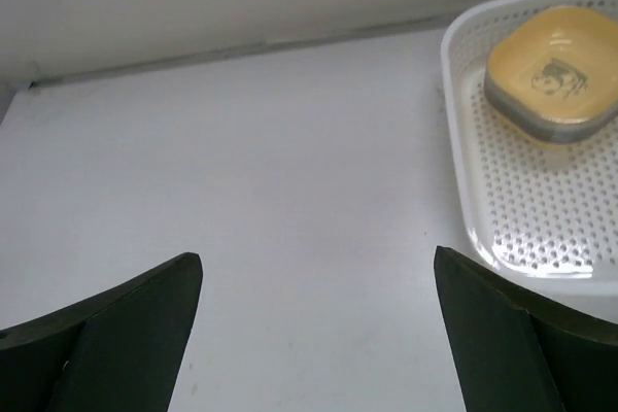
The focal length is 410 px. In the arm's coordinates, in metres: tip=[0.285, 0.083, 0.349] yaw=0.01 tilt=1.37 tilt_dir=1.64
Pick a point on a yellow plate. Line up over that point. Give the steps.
Yellow plate: at (567, 71)
Spot straight below the gripper: (409, 363)
Offset right in the picture ≈ 0.212 m
Offset up in the picture ≈ 0.292 m
Picture right, in the arm's axes = (cos(yaw), sin(yaw)) = (cos(0.01), sin(0.01)) = (1.000, 0.010)
Picture up, in the arm's axes = (-sin(yaw), cos(yaw)) = (-0.010, 1.000)
Move = offset right × picture right + offset up × picture up = 0.212 × (1.000, 0.010) + 0.292 × (-0.010, 1.000) = (0.209, 0.294) m
Target = tip + move = (0.285, 0.083) + (0.209, 0.294) = (0.494, 0.377) m
Length of the move = √(0.209² + 0.294²) = 0.361 m
Already lined up (within 0.02 m)? 0.361 ≥ 0.02, so no
